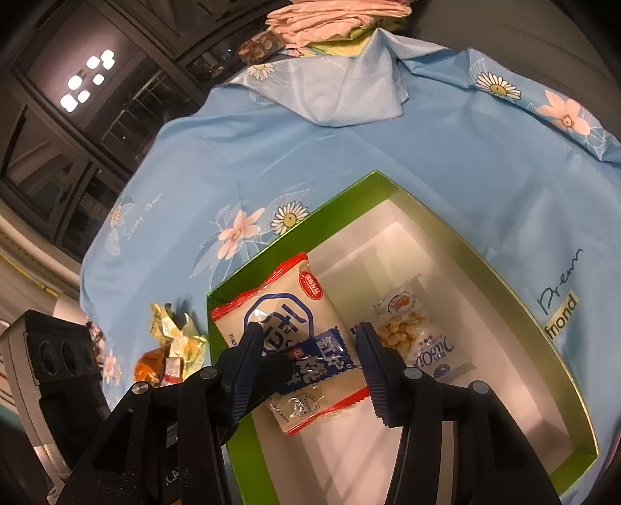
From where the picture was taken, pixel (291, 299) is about 12 centimeters away.
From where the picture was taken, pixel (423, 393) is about 6 centimeters away.
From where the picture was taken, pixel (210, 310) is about 21 centimeters away.
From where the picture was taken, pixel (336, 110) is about 36 centimeters away.
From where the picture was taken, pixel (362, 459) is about 14 centimeters away.
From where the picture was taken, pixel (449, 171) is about 23 centimeters away.
